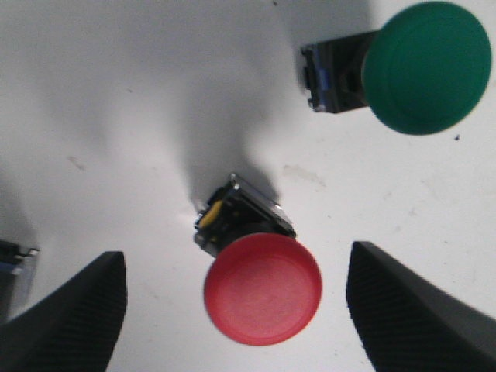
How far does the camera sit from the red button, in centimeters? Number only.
12.7

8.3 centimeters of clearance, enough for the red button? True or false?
true

